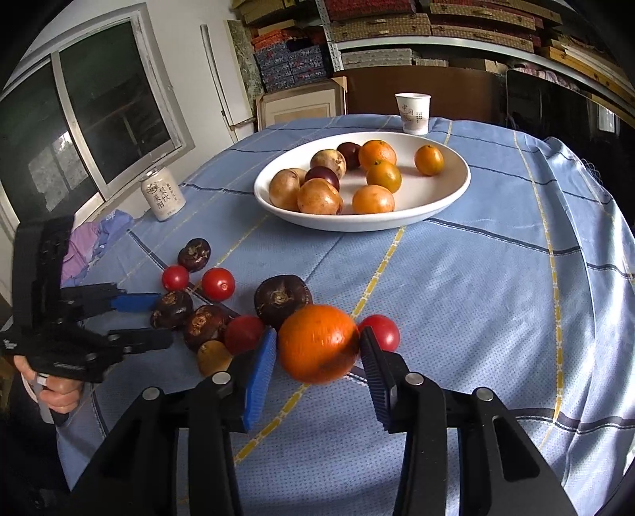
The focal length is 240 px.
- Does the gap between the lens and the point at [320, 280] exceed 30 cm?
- No.
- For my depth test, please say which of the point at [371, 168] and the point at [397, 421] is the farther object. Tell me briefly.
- The point at [371, 168], I'd say.
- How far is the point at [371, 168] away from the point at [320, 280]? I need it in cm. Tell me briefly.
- Roughly 13.1 cm.
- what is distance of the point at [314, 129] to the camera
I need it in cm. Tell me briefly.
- Close to 54.3 cm.
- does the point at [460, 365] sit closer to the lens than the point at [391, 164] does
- Yes.
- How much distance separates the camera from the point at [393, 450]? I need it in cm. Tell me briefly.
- Around 10.2 cm.
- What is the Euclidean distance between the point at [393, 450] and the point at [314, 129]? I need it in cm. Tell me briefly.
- Approximately 63.4 cm.
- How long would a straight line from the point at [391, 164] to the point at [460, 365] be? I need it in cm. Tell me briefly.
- My estimate is 20.0 cm.
